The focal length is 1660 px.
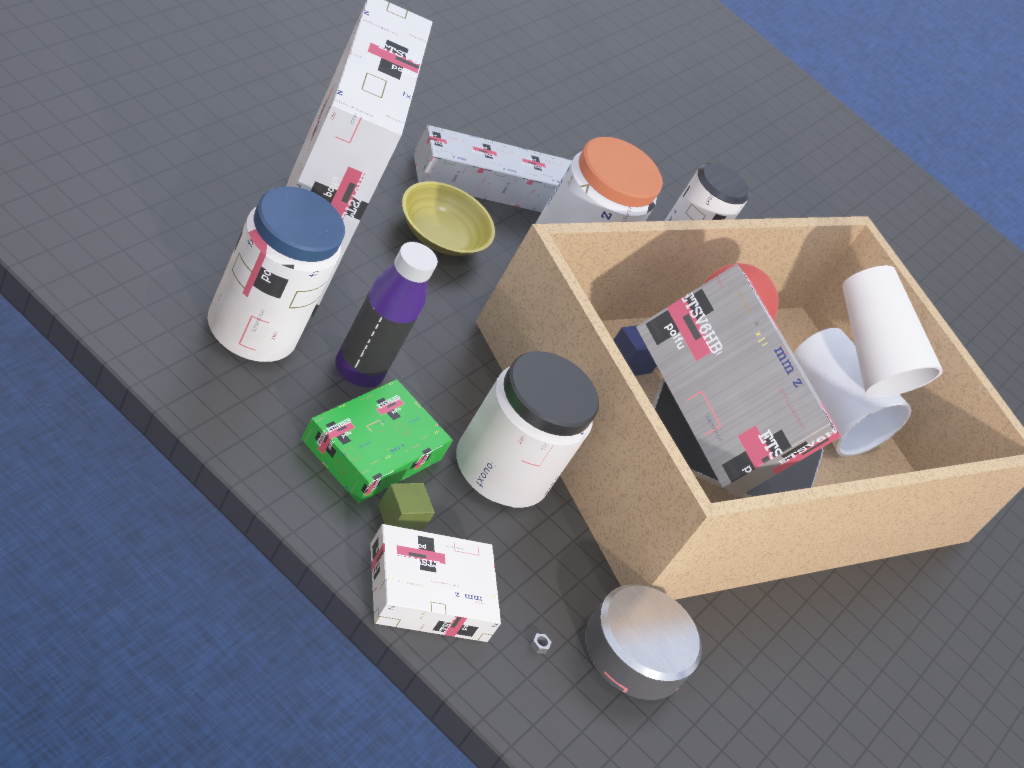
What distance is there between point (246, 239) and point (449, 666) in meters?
0.348

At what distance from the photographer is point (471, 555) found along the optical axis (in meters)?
1.221

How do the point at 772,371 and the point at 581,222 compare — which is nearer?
the point at 772,371

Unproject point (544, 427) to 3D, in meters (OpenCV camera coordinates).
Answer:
(0.024, 0.033, 1.240)

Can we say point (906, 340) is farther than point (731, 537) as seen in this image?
Yes

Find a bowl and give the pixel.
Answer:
[447,218]

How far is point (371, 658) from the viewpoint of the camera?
3.892ft

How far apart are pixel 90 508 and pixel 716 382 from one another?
119.7 cm

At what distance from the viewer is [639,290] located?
4.904ft

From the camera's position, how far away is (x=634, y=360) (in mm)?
1451

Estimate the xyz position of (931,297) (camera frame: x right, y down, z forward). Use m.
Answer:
(0.450, -0.093, 1.775)

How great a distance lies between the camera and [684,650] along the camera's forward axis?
1235 millimetres

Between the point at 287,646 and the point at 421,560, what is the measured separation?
1.097 m

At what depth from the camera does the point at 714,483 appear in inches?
54.33

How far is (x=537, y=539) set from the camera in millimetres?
1297

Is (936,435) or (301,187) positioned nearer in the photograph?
(301,187)

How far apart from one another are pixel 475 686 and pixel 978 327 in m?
0.842

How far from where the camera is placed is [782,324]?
1.622m
